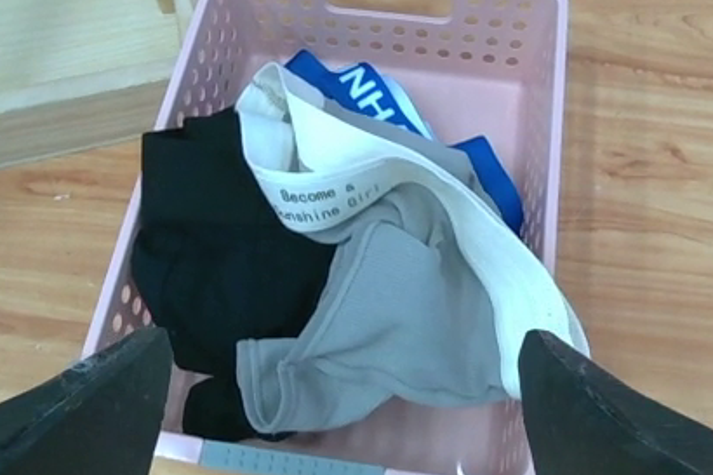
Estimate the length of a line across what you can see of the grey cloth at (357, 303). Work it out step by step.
Physical size ≈ 8.4 cm
Edges: (344, 222), (375, 406)
Size in pixels = √((375 − 344)² + (406 − 222)²) = 187 px
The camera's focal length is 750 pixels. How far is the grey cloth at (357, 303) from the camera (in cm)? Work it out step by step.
Depth = focal length × physical size / size in pixels = 750 × 8.4 / 187 = 33.7 cm
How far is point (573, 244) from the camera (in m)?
0.451
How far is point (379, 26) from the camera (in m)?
0.471
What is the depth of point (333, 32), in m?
0.481
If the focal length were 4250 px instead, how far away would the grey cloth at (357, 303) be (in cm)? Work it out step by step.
Depth = focal length × physical size / size in pixels = 4250 × 8.4 / 187 = 190.9 cm
